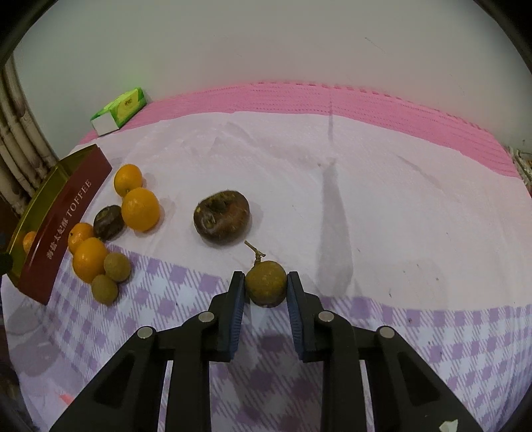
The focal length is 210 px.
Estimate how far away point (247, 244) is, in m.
0.144
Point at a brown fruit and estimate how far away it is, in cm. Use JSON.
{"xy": [222, 215], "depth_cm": 13.7}
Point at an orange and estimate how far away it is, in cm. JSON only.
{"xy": [141, 212], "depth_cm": 14.7}
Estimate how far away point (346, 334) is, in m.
0.064
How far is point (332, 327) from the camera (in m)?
0.069
